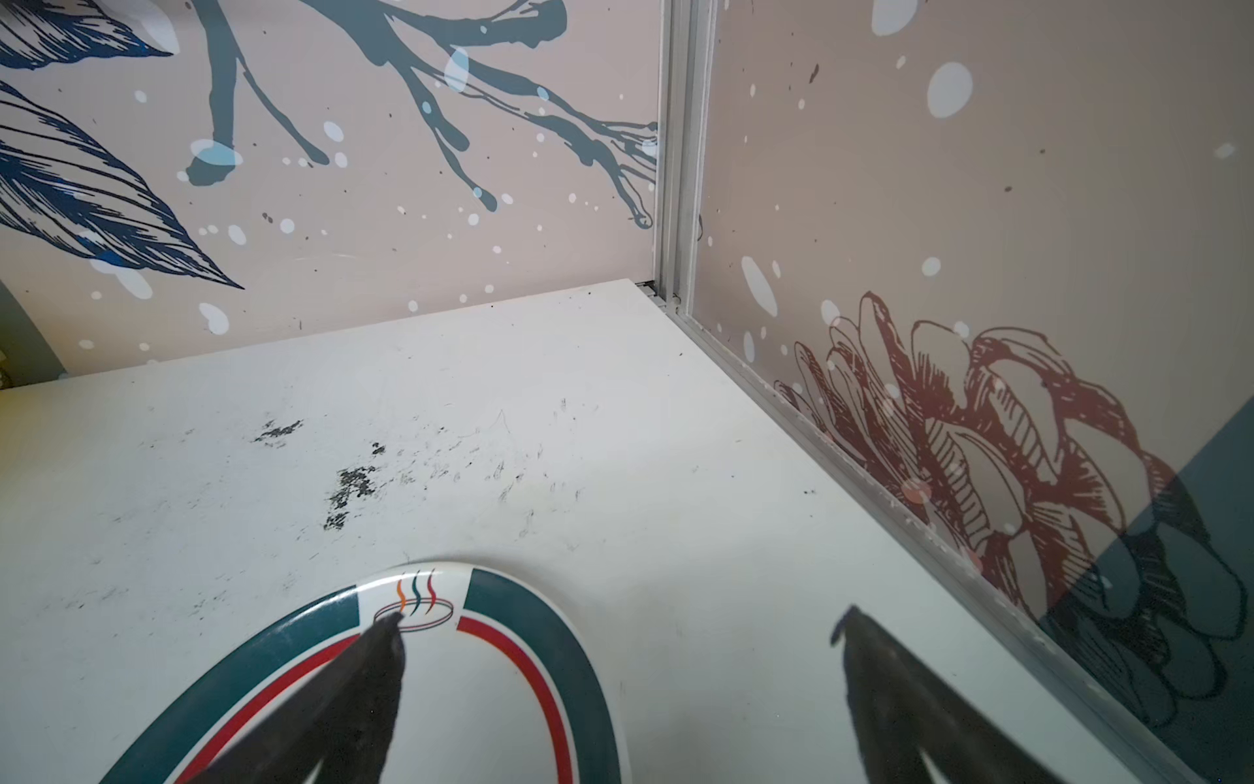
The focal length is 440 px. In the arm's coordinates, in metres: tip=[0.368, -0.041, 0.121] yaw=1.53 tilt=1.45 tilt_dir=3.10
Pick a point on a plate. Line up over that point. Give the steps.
Plate: at (503, 714)
Where the gripper would land: below the image
Gap right in the image ≈ -0.050 m
Gap up in the image ≈ 0.031 m
Image right, in the arm's axes = (cos(yaw), sin(yaw)) = (cos(1.53), sin(1.53)) = (0.041, 0.999)
Image up, in the arm's axes = (-sin(yaw), cos(yaw)) = (-0.999, 0.041)
Move = gap right × image right + gap up × image up = -0.050 × (0.041, 0.999) + 0.031 × (-0.999, 0.041) = (-0.033, -0.049) m
Target = tip + move = (0.368, -0.041) + (-0.033, -0.049) = (0.335, -0.090) m
Distance to move = √((-0.033)² + (-0.049)²) = 0.059 m
Lined up to begin with (within 0.02 m)? 0.059 ≥ 0.02, so no
